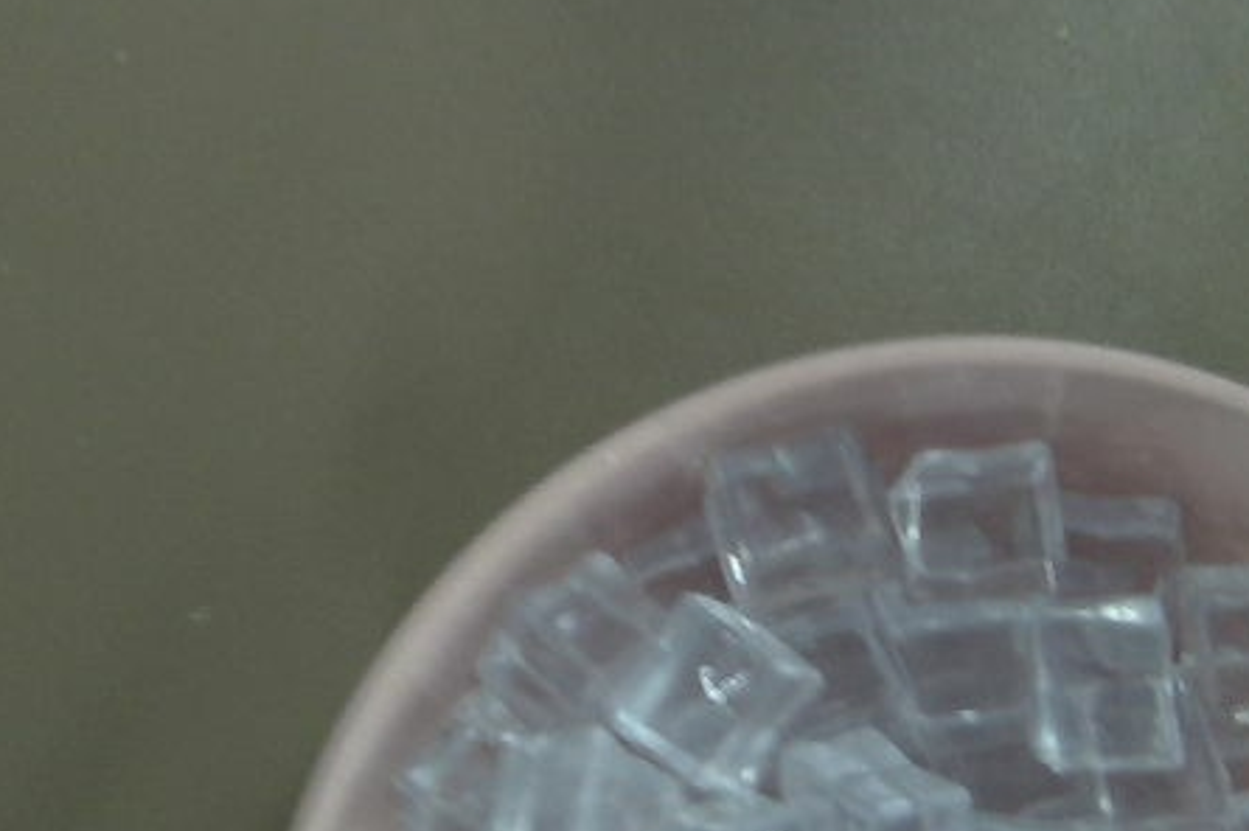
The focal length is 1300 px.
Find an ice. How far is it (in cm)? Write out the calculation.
Position in the image: (705, 706)
Endpoints: (663, 764), (760, 626)
Apparent span = sqrt((760 - 663)^2 + (764 - 626)^2) = 169 px
Actual span: about 2.6 cm
Depth = focal length * actual span / apparent span = 1300 * 2.6 / 169 = 20.0 cm
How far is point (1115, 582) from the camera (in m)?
0.210
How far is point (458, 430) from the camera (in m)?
0.280
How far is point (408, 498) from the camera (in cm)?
27.8
